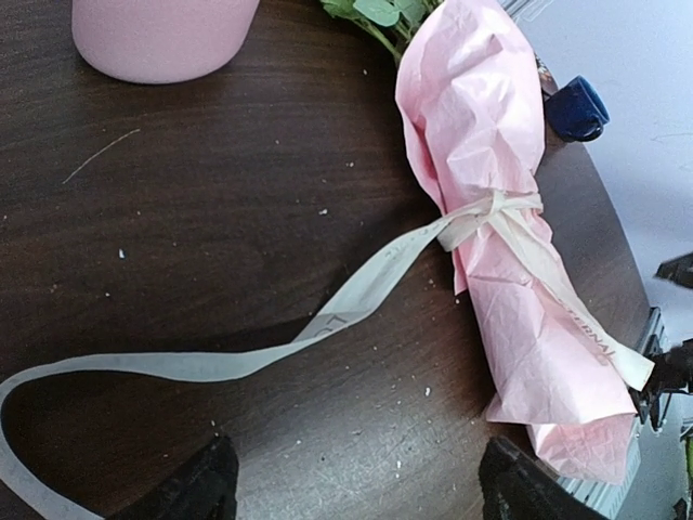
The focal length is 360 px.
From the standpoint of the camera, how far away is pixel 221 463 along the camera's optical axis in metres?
0.083

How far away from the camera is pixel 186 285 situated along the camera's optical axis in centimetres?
16.8

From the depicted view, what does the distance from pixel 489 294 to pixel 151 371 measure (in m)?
0.210

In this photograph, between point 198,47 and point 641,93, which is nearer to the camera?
point 198,47

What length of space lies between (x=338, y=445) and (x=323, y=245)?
11.5 centimetres

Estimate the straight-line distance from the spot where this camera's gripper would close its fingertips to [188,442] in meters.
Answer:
0.098

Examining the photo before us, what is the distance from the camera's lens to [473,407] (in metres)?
0.237

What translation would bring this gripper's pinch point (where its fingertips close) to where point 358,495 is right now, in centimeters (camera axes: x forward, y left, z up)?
(8.4, -0.1, -7.1)

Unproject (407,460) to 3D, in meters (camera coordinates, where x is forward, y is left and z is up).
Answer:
(0.198, -0.032, -0.114)

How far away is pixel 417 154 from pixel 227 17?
0.532 ft

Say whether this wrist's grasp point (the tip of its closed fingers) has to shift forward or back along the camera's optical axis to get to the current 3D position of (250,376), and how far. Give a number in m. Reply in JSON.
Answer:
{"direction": "forward", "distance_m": 0.078}

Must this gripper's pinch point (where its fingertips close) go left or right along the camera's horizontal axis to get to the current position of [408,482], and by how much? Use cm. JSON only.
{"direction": "right", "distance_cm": 3.1}

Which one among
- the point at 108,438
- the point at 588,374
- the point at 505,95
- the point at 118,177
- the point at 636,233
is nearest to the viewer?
the point at 108,438

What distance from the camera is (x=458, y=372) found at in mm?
239

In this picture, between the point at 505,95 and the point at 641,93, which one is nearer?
the point at 505,95

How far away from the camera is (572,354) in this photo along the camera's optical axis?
205 mm

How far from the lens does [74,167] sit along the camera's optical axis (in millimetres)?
150

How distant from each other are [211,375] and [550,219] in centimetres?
38.8

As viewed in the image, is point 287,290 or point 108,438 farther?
point 287,290

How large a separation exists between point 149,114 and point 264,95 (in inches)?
3.20

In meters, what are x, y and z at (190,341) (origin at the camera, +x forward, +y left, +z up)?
(0.161, 0.079, -0.034)

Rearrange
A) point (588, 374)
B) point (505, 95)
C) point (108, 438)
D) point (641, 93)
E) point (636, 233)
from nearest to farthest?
point (108, 438), point (588, 374), point (505, 95), point (641, 93), point (636, 233)

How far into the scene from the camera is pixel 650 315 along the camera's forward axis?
1.763ft

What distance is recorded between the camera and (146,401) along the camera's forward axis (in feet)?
0.465

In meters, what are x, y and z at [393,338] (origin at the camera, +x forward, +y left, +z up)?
(0.221, -0.024, -0.041)

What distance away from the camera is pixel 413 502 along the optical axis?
19.1cm

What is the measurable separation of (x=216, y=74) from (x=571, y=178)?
489 mm
